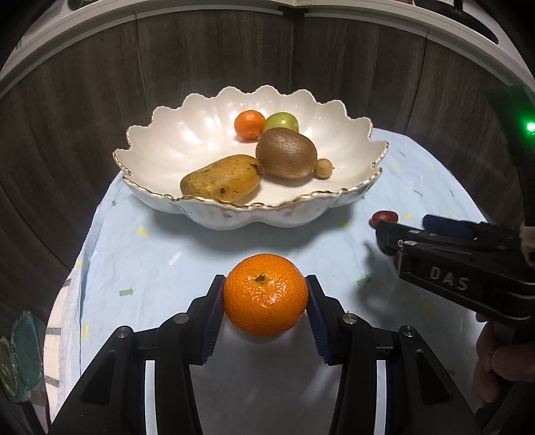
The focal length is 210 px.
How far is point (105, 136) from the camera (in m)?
0.297
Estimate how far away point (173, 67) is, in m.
0.305
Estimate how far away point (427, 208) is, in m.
0.203
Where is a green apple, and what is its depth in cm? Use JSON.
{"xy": [285, 119], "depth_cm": 22.8}
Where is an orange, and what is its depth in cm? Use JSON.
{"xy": [264, 292], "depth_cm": 9.2}
